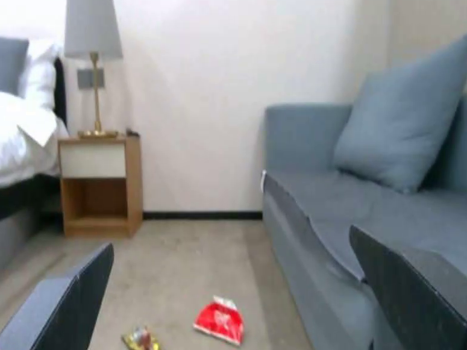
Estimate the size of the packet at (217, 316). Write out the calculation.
Real span ≈ 15.3 cm
Endpoints: (200, 309), (243, 327)
Apparent span = √((243 − 200)² + (327 − 309)²) = 47 px
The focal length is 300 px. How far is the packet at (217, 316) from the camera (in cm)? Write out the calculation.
Distance = focal length × real span / apparent span = 300 × 15.3 / 47 = 97.7 cm
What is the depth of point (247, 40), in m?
1.853
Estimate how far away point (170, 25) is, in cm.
184.4
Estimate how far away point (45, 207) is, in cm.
196.5
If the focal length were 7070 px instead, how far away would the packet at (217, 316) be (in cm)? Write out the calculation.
Distance = focal length × real span / apparent span = 7070 × 15.3 / 47 = 2301.5 cm
